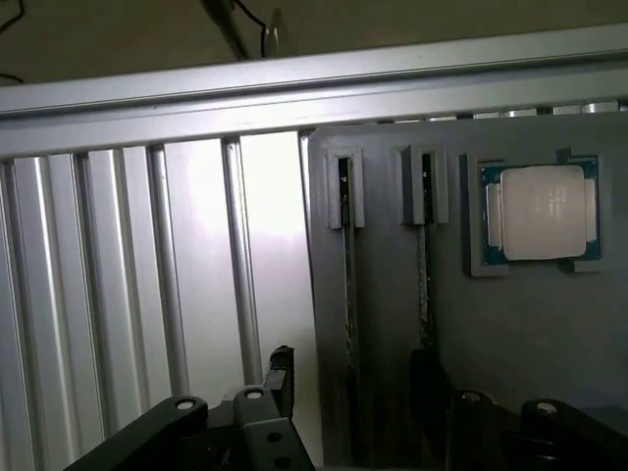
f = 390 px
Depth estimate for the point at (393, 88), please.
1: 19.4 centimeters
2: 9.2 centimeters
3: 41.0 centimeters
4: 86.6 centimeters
1
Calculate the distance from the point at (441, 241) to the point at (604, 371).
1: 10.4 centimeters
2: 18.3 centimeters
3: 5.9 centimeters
1
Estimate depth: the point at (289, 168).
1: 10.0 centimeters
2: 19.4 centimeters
2
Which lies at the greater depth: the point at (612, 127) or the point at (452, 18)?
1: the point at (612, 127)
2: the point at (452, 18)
2
